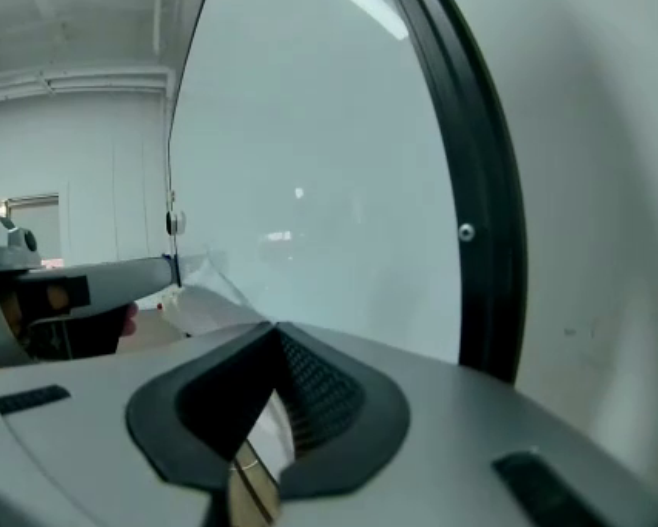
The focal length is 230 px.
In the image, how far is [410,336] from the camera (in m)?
0.103

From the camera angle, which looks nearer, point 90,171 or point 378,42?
point 378,42

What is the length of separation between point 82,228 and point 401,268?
245.0cm

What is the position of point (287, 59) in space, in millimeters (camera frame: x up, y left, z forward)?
(129, 20, 112)

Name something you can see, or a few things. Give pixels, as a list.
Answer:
- paper [265, 436]

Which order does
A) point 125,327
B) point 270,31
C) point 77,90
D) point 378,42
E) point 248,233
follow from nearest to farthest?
point 378,42, point 270,31, point 125,327, point 248,233, point 77,90

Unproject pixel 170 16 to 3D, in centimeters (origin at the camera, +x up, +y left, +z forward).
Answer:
(209.4, 125.4, 96.6)

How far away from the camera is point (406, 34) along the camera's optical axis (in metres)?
0.064

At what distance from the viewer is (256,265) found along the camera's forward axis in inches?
8.11

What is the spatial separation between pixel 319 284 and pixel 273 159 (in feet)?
0.296

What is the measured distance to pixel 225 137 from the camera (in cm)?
21.1

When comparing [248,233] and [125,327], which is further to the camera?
[248,233]

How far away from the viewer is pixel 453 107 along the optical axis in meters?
0.065

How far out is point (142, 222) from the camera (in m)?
1.614

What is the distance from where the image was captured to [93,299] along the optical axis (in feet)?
0.330

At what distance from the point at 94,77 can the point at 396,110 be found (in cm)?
269.1

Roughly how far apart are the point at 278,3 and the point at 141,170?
7.434ft

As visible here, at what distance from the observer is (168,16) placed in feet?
3.146
